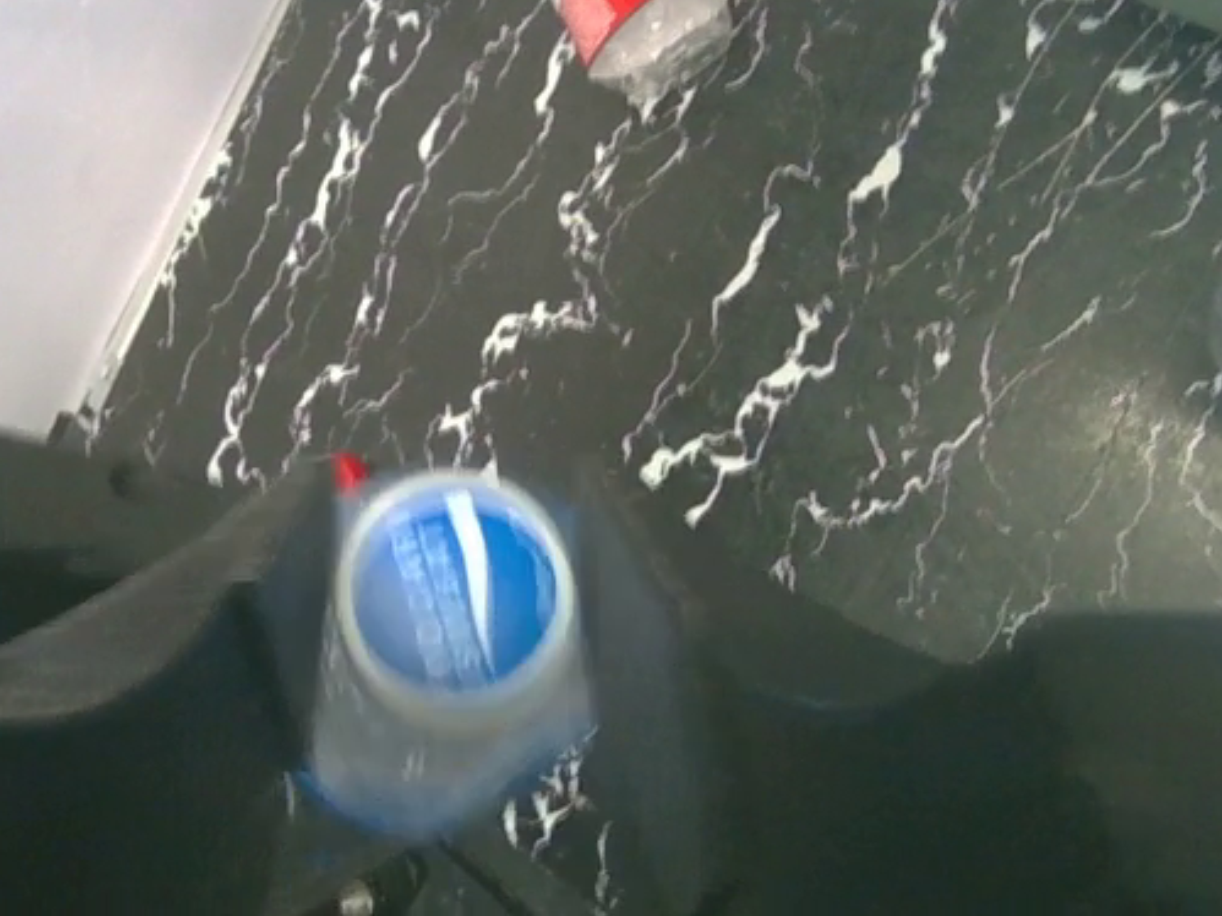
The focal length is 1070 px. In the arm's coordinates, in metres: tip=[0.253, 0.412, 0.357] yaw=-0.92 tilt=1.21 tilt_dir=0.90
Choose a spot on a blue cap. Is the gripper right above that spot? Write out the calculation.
Blue cap: pixel (456, 611)
Spot straight below the gripper: (903, 570)
Offset right in the picture ≈ 0.003 m
Offset up in the picture ≈ -0.019 m
Picture right, in the arm's axes = (cos(yaw), sin(yaw)) = (cos(-0.92), sin(-0.92)) = (0.606, -0.796)
Picture up, in the arm's axes = (-sin(yaw), cos(yaw)) = (0.796, 0.606)
Move = offset right × picture right + offset up × picture up = 0.003 × (0.606, -0.796) + (-0.019) × (0.796, 0.606) = (-0.013, -0.014) m
New position = tip + move = (0.253, 0.412) + (-0.013, -0.014) = (0.240, 0.398) m
Distance to move = √((-0.013)² + (-0.014)²) = 0.019 m
Lined up (within 0.02 m)? 0.019 < 0.02, so yes
